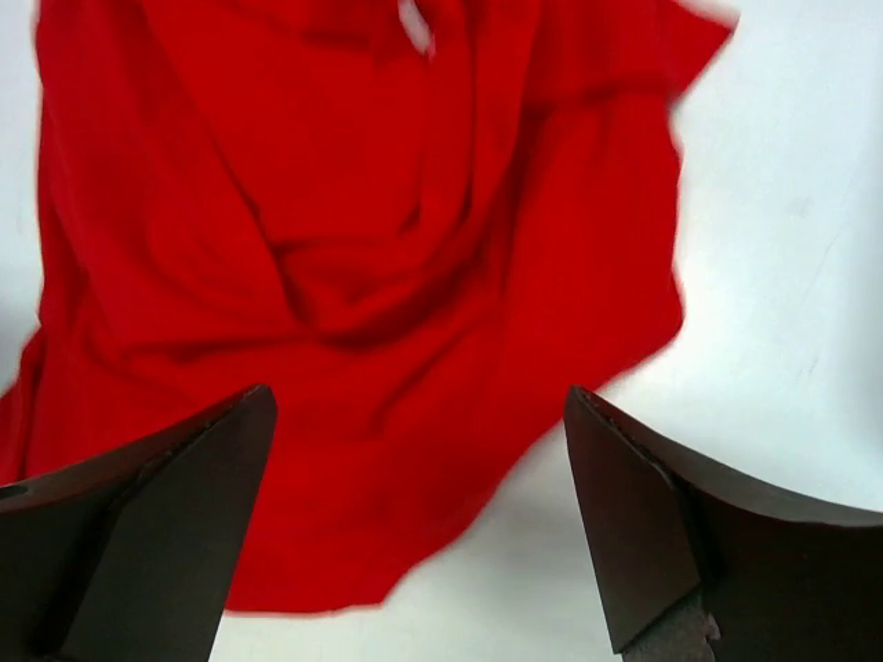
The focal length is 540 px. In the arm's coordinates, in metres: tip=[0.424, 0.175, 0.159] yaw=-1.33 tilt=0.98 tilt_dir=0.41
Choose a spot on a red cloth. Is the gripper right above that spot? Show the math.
Red cloth: at (301, 206)
Where the gripper would land: (493, 390)
Gap right in the image ~ -0.110 m
Gap up in the image ~ 0.103 m
Image right, in the arm's axes = (cos(yaw), sin(yaw)) = (cos(-1.33), sin(-1.33)) = (0.238, -0.971)
Image up, in the arm's axes = (-sin(yaw), cos(yaw)) = (0.971, 0.238)
Move = gap right * image right + gap up * image up = -0.110 * (0.238, -0.971) + 0.103 * (0.971, 0.238) = (0.074, 0.131) m
Target = tip + move = (0.424, 0.175) + (0.074, 0.131) = (0.498, 0.306) m
Length of the move = sqrt(0.074**2 + 0.131**2) = 0.150 m
Lined up (within 0.02 m)? 0.150 >= 0.02, so no
